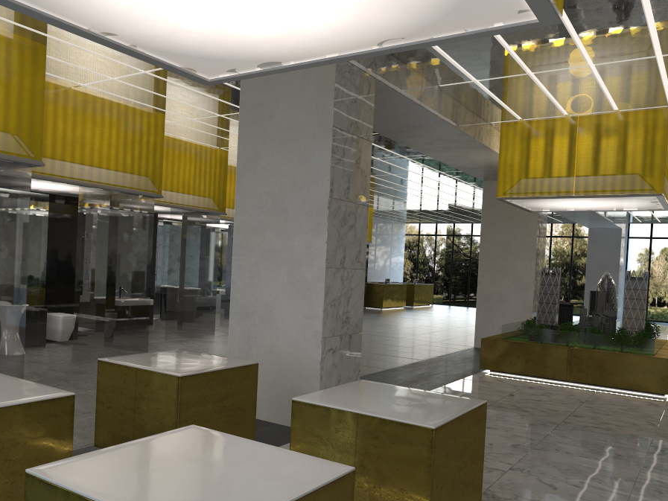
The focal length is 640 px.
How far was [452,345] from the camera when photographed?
2242cm

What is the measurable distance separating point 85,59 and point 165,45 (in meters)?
6.65

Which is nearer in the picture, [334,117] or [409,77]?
[334,117]

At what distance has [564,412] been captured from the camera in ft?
41.1

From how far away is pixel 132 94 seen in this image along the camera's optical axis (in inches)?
523

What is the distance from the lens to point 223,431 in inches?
285

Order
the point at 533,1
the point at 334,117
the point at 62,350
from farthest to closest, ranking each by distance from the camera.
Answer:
the point at 62,350, the point at 334,117, the point at 533,1

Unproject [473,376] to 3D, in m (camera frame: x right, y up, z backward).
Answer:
(3.09, -2.93, -15.94)

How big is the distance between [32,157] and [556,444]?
9122mm

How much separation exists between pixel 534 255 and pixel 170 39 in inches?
718

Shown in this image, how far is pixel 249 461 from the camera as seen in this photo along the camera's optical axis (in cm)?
389

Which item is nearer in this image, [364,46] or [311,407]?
[364,46]

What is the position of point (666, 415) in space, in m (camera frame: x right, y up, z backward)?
(5.74, -2.99, -13.18)

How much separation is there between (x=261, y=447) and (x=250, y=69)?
3415 millimetres

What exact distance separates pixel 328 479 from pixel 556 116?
44.6ft

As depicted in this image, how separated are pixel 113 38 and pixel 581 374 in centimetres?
1357

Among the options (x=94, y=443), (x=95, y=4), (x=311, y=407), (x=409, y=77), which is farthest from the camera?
(x=409, y=77)

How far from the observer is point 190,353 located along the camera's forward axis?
804cm

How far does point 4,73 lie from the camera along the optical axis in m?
9.30

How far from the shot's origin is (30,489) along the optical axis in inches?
126

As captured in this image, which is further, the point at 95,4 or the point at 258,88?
the point at 258,88

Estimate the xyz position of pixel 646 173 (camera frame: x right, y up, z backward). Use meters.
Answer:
(6.14, 1.53, -15.07)

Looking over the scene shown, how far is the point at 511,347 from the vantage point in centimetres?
1632
